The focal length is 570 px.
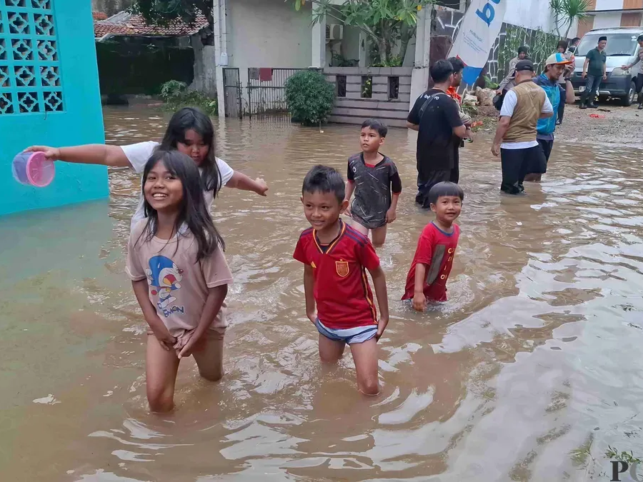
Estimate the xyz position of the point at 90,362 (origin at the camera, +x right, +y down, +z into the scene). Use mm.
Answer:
(-1428, 751, 3517)

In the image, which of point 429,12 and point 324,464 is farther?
point 429,12

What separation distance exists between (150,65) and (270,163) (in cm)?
1781

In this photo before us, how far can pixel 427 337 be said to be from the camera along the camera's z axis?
12.7 feet

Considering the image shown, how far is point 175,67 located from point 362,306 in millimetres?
24591

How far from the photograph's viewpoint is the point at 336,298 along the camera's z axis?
123 inches

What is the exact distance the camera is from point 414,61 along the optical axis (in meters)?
17.2

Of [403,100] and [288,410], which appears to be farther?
[403,100]

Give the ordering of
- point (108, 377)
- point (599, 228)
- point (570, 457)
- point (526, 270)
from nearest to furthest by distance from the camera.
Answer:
point (570, 457) → point (108, 377) → point (526, 270) → point (599, 228)

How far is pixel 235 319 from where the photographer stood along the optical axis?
417cm

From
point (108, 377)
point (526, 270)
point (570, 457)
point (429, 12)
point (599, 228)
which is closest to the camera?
point (570, 457)

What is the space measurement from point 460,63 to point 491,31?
4.30m

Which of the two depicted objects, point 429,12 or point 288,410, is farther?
point 429,12

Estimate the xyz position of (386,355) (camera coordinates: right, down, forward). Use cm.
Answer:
(42, 73, 364)

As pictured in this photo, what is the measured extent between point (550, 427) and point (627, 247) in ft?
10.9

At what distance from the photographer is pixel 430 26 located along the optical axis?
610 inches

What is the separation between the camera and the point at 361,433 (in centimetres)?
286

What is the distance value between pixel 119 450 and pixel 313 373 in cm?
118

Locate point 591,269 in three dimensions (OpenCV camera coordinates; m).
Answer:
(2.36, 0.25, 4.96)

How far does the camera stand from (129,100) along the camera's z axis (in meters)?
24.2

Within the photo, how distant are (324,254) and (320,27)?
14.9 m

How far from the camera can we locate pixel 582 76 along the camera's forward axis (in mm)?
16883

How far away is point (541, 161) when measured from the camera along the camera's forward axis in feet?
24.1
